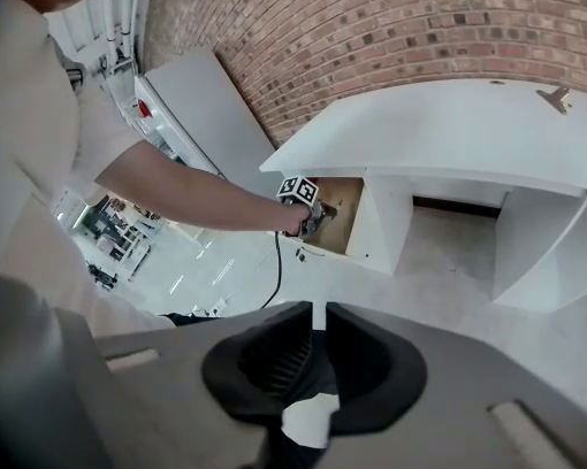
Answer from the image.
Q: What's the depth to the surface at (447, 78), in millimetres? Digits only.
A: 357
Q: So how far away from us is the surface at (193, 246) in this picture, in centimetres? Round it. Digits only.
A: 237
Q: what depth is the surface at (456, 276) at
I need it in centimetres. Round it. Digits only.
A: 62
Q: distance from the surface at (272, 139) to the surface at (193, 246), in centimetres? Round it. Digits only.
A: 186
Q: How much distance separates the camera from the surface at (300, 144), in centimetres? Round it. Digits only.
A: 54
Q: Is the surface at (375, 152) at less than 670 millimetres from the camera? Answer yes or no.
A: yes
